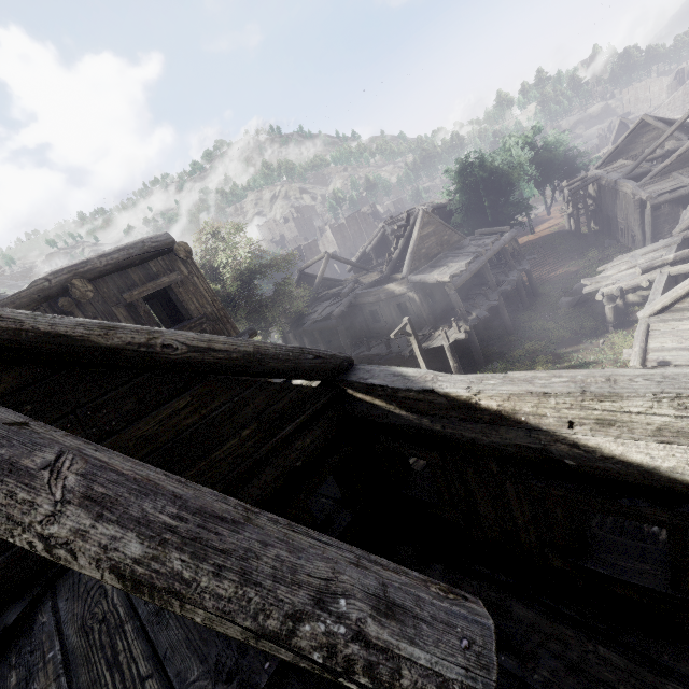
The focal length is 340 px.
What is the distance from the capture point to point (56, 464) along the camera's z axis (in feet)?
4.55

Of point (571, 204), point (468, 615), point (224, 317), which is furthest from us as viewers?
point (571, 204)

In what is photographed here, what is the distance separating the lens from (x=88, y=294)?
6945mm

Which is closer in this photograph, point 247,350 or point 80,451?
point 80,451

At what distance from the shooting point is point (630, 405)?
8.09 feet

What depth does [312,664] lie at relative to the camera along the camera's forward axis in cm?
127

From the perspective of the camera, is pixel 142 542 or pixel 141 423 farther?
pixel 141 423

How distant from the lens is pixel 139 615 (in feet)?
6.79

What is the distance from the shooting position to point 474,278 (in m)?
26.1

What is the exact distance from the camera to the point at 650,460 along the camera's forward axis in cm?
251

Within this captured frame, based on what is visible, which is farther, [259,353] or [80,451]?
[259,353]

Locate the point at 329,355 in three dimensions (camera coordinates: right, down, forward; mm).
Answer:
(-199, 155, 4727)

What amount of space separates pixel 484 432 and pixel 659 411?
56.2 inches

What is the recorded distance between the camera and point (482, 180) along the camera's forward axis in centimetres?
3203

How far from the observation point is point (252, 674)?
1.50 m

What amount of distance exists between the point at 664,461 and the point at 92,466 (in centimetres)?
348

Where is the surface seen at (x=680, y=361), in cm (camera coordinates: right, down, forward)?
(1094, 54, 1120)

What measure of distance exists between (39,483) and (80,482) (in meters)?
0.14

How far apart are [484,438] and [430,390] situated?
28.5 inches

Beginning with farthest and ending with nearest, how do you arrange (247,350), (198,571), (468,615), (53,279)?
1. (53,279)
2. (247,350)
3. (468,615)
4. (198,571)

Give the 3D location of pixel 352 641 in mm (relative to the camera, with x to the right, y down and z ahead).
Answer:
(29, 1083, 1258)

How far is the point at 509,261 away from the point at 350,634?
26315mm

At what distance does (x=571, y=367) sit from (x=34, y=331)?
18873 millimetres
